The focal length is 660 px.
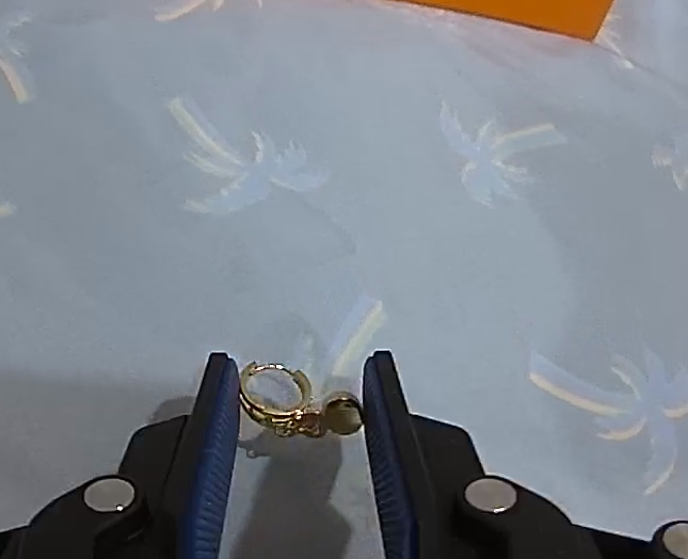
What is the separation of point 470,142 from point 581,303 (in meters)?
0.065

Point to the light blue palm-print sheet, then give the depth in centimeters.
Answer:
[43, 170], 16.6 centimeters

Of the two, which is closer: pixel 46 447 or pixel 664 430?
pixel 46 447

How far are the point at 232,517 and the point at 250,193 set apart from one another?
0.088 m

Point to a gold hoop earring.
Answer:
(267, 390)

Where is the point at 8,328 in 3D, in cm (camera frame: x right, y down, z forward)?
(-7.7, 1.3, 13.8)

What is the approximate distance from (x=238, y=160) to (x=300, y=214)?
0.026 m

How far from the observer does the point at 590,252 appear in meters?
0.188

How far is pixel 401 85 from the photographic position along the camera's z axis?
216mm

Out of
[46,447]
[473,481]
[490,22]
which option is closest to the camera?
[473,481]

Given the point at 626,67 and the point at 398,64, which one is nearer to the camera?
the point at 398,64

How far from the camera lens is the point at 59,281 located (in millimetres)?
148

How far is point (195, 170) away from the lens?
177 millimetres

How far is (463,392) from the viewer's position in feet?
0.503

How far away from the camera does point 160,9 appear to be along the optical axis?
218mm

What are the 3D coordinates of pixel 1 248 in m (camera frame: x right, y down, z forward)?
(-0.086, -0.006, 0.149)

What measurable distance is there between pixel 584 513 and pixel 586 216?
9.6 centimetres

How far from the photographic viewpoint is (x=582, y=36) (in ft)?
0.860

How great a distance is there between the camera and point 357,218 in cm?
17.8
